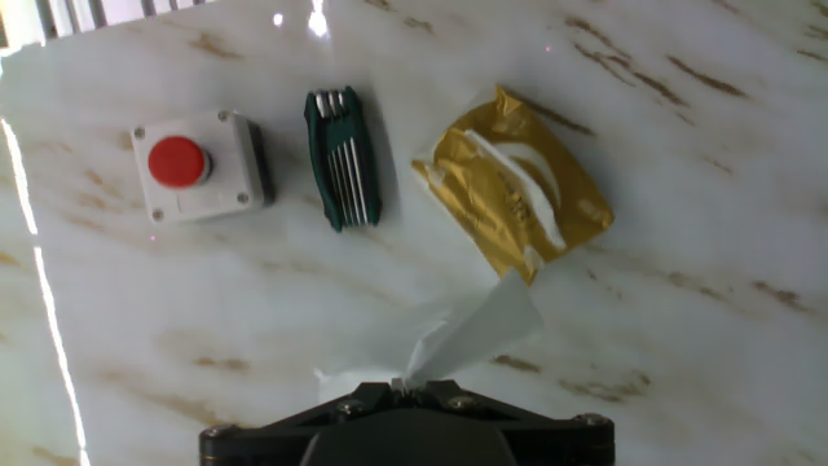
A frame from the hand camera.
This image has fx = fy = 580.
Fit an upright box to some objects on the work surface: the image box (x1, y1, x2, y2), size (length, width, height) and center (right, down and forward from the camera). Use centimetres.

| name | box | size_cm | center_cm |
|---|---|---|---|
| gold tissue pack | [411, 87, 615, 283] | [12.4, 9.3, 6.5] | [7.2, -3.3, 43.2] |

